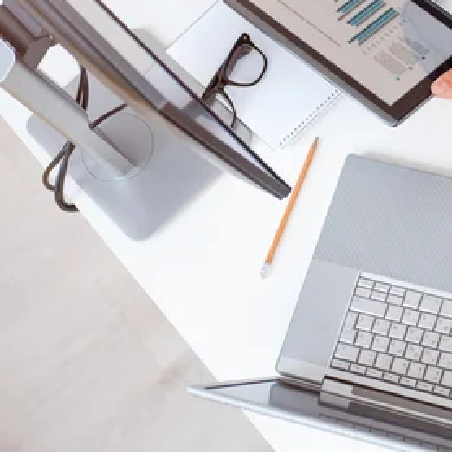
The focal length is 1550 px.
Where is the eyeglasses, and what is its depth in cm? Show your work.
Position in the image: (236, 73)
Opposite edges: (210, 103), (254, 44)
Apparent size = √((254 − 210)² + (103 − 44)²) = 74 px
Real size ≈ 8.5 cm
Depth = focal length × real size / apparent size = 1550 × 8.5 / 74 = 178.0 cm
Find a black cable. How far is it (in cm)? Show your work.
Position in the image: (70, 148)
Opposite edges: (56, 204), (88, 73)
Apparent size = √((88 − 56)² + (204 − 73)²) = 135 px
Real size ≈ 15.5 cm
Depth = focal length × real size / apparent size = 1550 × 15.5 / 135 = 178.0 cm
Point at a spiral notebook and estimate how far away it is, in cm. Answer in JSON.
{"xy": [285, 70], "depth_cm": 179.5}
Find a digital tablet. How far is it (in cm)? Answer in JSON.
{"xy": [352, 23], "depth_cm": 175.9}
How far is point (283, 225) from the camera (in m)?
1.752
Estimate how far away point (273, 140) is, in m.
1.772
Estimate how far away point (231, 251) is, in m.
1.762
